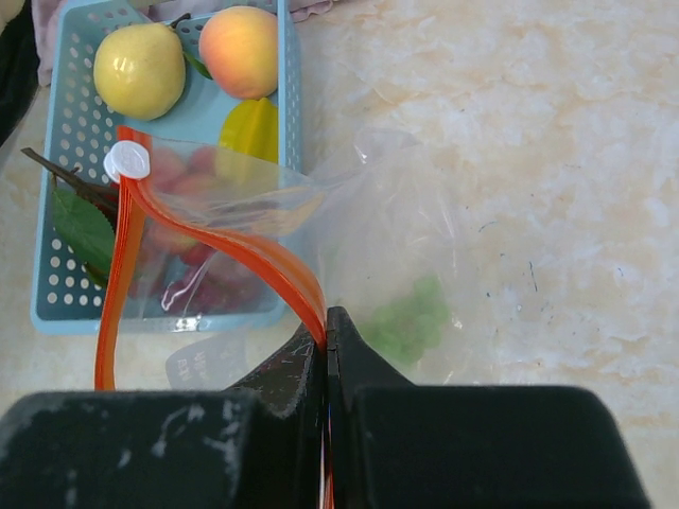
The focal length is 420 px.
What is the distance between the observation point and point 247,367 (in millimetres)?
365

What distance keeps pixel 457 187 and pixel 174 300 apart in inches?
9.87

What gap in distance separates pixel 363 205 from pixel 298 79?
136 millimetres

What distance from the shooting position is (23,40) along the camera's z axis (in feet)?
1.42

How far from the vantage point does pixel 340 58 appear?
40.3 cm

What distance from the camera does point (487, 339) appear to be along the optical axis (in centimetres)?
33.6

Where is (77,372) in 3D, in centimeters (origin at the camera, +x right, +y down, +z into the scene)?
(-25.2, 11.1, 39.7)

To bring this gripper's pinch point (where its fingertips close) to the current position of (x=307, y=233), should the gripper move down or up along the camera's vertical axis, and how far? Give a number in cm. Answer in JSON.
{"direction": "up", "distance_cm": 4.2}

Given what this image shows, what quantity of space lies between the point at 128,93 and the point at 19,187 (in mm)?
191

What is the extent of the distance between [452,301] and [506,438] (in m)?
0.33

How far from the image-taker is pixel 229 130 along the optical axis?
35.4cm

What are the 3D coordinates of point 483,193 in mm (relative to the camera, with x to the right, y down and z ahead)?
(124, -56, 357)

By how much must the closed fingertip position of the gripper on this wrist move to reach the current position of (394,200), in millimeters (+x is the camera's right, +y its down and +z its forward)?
(52, -71, 220)

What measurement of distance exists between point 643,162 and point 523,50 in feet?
0.47

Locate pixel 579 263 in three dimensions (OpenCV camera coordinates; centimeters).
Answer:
(19.4, 0.4, 33.3)

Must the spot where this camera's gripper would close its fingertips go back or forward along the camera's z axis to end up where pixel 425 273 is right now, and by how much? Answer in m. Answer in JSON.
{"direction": "forward", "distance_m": 0.205}

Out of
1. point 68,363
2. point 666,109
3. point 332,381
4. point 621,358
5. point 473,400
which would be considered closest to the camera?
point 473,400

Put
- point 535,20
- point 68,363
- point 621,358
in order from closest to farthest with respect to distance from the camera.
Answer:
point 621,358 → point 535,20 → point 68,363

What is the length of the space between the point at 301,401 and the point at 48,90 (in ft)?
1.80

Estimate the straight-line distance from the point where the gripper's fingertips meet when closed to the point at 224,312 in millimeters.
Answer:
181

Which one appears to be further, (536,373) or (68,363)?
(68,363)

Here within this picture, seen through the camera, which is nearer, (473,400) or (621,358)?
(473,400)

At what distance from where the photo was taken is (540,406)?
0.110 feet

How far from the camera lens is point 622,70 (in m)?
0.35

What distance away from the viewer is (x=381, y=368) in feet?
0.29

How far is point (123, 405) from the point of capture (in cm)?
3.3

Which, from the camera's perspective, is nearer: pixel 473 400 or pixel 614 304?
pixel 473 400
